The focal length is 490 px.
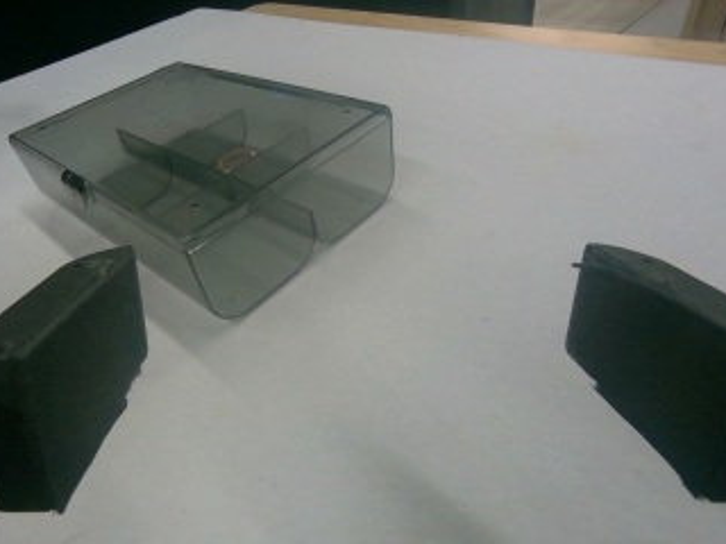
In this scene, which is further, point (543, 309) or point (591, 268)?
point (543, 309)

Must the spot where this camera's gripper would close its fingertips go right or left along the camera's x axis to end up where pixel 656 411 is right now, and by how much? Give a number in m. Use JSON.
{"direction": "right", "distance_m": 0.044}

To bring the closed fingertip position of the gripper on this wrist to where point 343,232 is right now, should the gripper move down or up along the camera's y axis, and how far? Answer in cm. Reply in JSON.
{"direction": "up", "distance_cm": 2.6}

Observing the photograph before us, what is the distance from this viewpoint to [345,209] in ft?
0.774

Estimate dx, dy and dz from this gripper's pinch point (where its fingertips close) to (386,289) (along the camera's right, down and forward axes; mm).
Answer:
(11, 1, 101)

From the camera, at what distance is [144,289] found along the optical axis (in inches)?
8.92

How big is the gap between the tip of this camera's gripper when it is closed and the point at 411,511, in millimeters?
71

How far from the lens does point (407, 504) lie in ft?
0.476

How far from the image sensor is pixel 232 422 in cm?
16.9

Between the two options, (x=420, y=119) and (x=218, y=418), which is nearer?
(x=218, y=418)

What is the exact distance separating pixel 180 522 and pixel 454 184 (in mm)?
203

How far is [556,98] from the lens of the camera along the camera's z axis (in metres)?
0.332

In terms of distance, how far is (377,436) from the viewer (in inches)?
6.38

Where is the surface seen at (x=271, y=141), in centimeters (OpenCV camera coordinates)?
(-5.8, -8.2, 30.8)

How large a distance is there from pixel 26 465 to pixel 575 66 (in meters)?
0.403

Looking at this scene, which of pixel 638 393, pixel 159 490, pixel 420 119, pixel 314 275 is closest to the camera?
pixel 638 393

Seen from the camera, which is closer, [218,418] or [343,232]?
[218,418]

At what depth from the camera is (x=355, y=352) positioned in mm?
189

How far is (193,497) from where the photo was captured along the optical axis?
15.0 cm

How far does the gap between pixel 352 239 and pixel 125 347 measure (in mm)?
164

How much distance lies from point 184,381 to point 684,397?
16.1 centimetres

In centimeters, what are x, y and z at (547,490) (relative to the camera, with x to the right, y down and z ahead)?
(5.3, 6.3, 14.6)

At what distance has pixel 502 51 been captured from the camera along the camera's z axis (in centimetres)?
40.5

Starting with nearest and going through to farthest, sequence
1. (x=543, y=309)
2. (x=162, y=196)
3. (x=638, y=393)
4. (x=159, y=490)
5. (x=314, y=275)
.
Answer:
(x=638, y=393) → (x=159, y=490) → (x=543, y=309) → (x=314, y=275) → (x=162, y=196)

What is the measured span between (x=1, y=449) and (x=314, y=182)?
0.163 meters

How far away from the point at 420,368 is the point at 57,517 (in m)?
0.130

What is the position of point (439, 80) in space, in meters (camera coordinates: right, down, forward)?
(0.056, -0.144, 0.376)
